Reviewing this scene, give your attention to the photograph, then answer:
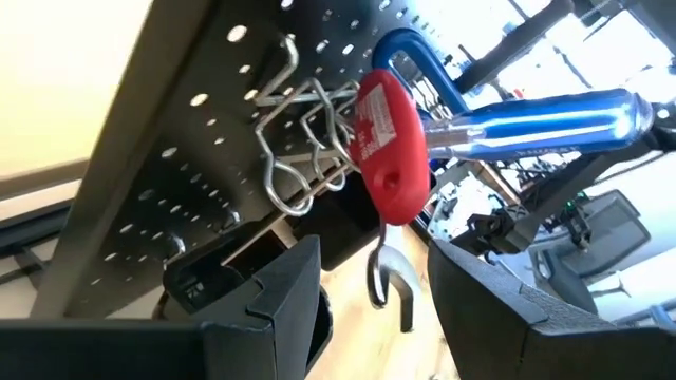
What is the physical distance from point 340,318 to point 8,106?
0.397 metres

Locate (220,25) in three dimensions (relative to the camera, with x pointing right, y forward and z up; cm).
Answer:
(-3.3, 9.2, 4.5)

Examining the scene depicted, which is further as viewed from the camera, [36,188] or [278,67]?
[36,188]

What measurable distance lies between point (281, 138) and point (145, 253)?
98 mm

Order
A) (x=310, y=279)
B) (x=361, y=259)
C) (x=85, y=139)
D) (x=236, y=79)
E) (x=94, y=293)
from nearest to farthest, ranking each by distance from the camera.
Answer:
(x=310, y=279), (x=236, y=79), (x=94, y=293), (x=85, y=139), (x=361, y=259)

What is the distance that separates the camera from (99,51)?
414 mm

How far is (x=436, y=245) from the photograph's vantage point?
0.095m

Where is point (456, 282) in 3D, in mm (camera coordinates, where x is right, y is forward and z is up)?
(27, 80, -21)

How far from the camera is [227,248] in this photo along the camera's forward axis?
0.838 feet

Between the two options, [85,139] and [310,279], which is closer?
[310,279]

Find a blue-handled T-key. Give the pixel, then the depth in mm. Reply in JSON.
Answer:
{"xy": [528, 116], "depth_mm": 132}

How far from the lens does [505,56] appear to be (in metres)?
0.209

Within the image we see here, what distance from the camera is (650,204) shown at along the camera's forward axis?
8.222 ft

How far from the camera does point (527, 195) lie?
1.977 ft

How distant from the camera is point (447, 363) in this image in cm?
49.9

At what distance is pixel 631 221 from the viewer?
249.1 cm

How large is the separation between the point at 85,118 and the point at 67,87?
0.140 feet

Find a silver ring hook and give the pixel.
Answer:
(298,177)

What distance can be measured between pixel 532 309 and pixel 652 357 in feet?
0.082
